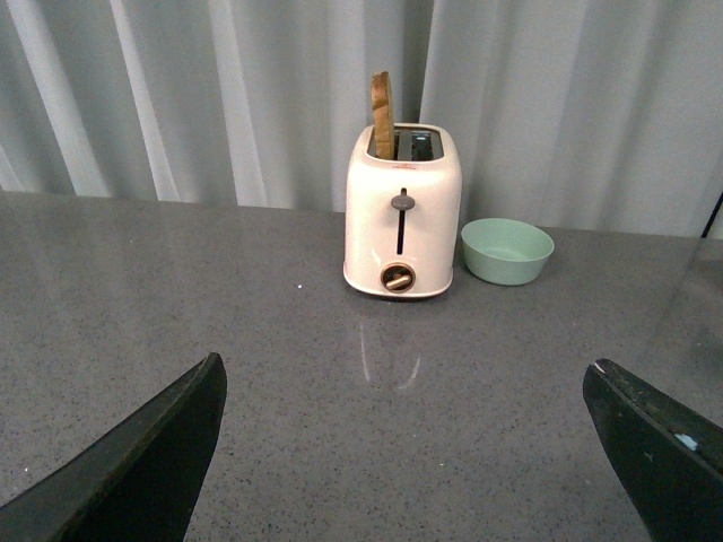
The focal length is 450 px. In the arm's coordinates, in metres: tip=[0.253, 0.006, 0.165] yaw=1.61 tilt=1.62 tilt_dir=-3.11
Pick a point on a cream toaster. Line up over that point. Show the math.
Cream toaster: pixel (403, 211)
Where the gripper would land: below the picture
Offset right in the picture ≈ 0.040 m
Offset up in the picture ≈ 0.369 m
Picture right, in the arm's axes = (cos(yaw), sin(yaw)) = (cos(1.61), sin(1.61)) = (-0.039, 0.999)
Picture up, in the arm's axes = (-sin(yaw), cos(yaw)) = (-0.999, -0.039)
Move = offset right · picture right + offset up · picture up = 0.040 · (-0.039, 0.999) + 0.369 · (-0.999, -0.039) = (-0.370, 0.026) m
Target = tip + move = (0.253, 0.006) + (-0.370, 0.026) = (-0.117, 0.032) m
Length of the move = √((-0.370)² + 0.026²) = 0.371 m
Lined up before moving (within 0.02 m)? 0.371 ≥ 0.02, so no
